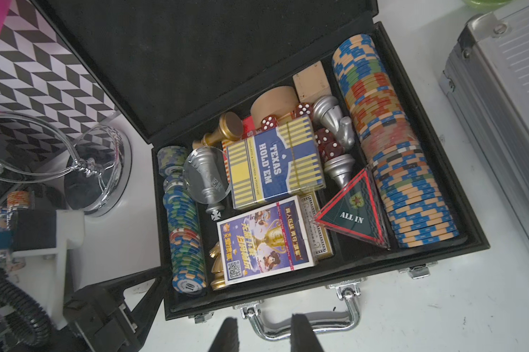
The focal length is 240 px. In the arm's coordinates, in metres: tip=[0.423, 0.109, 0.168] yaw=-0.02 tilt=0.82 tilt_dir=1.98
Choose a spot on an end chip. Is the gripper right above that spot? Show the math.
End chip: pixel (191, 286)
Where the gripper would land: (301, 292)
Error right in the image ≈ -0.109 m
Error up in the image ≈ -0.001 m
Image right, in the arm's axes = (cos(yaw), sin(yaw)) = (cos(-0.02), sin(-0.02)) = (1.000, -0.020)
Image up, in the arm's axes = (-sin(yaw), cos(yaw)) = (0.020, 1.000)
Move = error right · image right + error up · image up = -0.109 · (1.000, -0.020) + (-0.001) · (0.020, 1.000) = (-0.109, 0.001) m
Goal = tip + move = (0.423, 0.109) + (-0.109, 0.001) = (0.314, 0.110) m
Length of the move = √((-0.109)² + 0.001²) = 0.109 m
Lined up (within 0.02 m)? 0.109 ≥ 0.02, so no
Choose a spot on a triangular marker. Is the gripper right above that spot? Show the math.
Triangular marker: pixel (351, 213)
Where the gripper would land: (301, 292)
Error right in the image ≈ 0.044 m
Error up in the image ≈ 0.058 m
Image right, in the arm's axes = (cos(yaw), sin(yaw)) = (cos(-0.02), sin(-0.02)) = (1.000, -0.020)
Image up, in the arm's axes = (-sin(yaw), cos(yaw)) = (0.020, 1.000)
Move = error right · image right + error up · image up = 0.044 · (1.000, -0.020) + 0.058 · (0.020, 1.000) = (0.045, 0.057) m
Goal = tip + move = (0.423, 0.109) + (0.045, 0.057) = (0.468, 0.166) m
Length of the move = √(0.045² + 0.057²) = 0.073 m
Lined up (within 0.02 m)? 0.073 ≥ 0.02, so no
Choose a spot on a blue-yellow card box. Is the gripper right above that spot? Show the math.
Blue-yellow card box: pixel (275, 167)
Where the gripper would land: (301, 292)
Error right in the image ≈ -0.014 m
Error up in the image ≈ 0.098 m
Image right, in the arm's axes = (cos(yaw), sin(yaw)) = (cos(-0.02), sin(-0.02)) = (1.000, -0.020)
Image up, in the arm's axes = (-sin(yaw), cos(yaw)) = (0.020, 1.000)
Move = error right · image right + error up · image up = -0.014 · (1.000, -0.020) + 0.098 · (0.020, 1.000) = (-0.012, 0.098) m
Goal = tip + move = (0.423, 0.109) + (-0.012, 0.098) = (0.411, 0.207) m
Length of the move = √((-0.012)² + 0.098²) = 0.099 m
Lined up (within 0.02 m)? 0.099 ≥ 0.02, so no
